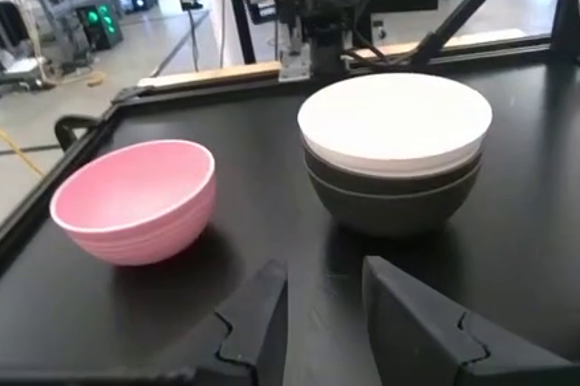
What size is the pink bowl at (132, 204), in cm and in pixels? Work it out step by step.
Actual span ≈ 14.8 cm
Opposite edges: (51, 202), (214, 202)
Span in the image = 214 - 51 = 163 px
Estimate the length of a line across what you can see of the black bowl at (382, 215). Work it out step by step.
Actual span ≈ 11.2 cm
Opposite edges: (324, 204), (464, 199)
Span in the image = √((464 - 324)² + (204 - 199)²) = 140 px
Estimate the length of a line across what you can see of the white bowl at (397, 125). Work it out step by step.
Actual span ≈ 14.6 cm
Opposite edges: (299, 124), (489, 124)
Span in the image = 489 - 299 = 190 px
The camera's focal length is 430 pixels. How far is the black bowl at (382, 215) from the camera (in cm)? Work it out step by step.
Depth = focal length × actual span / span in the image = 430 × 11.2 / 140 = 34.4 cm
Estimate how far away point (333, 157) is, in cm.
32.7
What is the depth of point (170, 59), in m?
4.242
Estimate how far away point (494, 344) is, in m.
0.063
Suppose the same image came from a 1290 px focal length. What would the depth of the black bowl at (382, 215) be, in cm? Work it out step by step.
Depth = focal length × actual span / span in the image = 1290 × 11.2 / 140 = 103.2 cm
